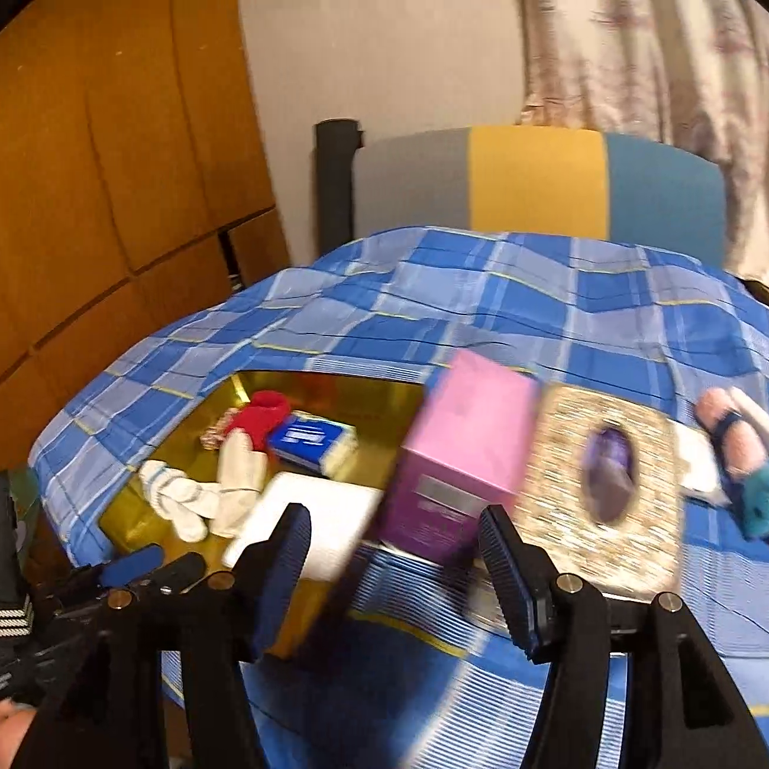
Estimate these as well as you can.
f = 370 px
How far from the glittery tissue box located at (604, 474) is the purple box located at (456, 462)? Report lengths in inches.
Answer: 3.7
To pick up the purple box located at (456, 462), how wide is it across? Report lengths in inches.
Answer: 2.5
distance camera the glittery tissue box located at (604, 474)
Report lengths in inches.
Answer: 7.3
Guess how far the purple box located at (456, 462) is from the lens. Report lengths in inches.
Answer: 7.1
